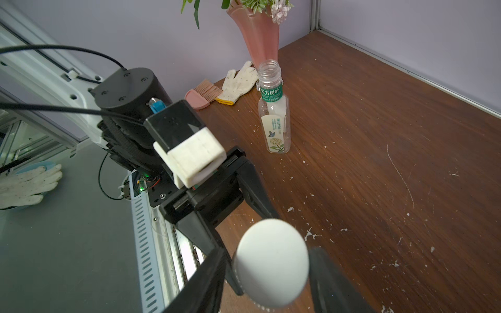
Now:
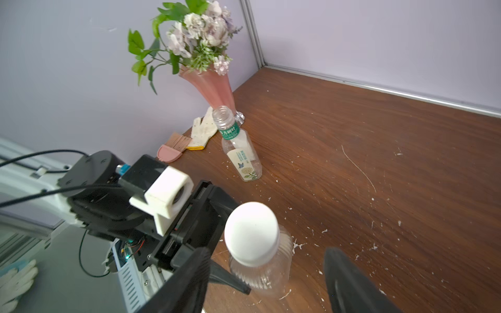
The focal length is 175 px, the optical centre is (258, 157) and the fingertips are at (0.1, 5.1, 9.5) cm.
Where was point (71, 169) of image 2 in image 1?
[104, 82]
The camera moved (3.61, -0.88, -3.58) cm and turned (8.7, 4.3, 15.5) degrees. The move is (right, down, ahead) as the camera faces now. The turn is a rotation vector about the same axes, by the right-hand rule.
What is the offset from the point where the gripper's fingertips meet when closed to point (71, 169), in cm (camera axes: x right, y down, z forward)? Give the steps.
Same point in image 1: (104, 82)
Lens distortion: small, but non-square pixels can throw off triangulation
Estimated depth ≈ 21.7 cm
Right of the camera = (x − centre x) × depth ÷ focal length = (71 − 258) × 21.7 ÷ 175 = -23.2 cm
Down from the camera = (y − centre y) × depth ÷ focal length = (169 − 157) × 21.7 ÷ 175 = 1.5 cm
Offset = (right, down, depth) − fingertips = (-23.2, 1.5, 21.7) − (0.1, 5.1, 9.5) = (-23.3, -3.6, 12.2) cm
If I closed now, would that point be between the fingertips? no
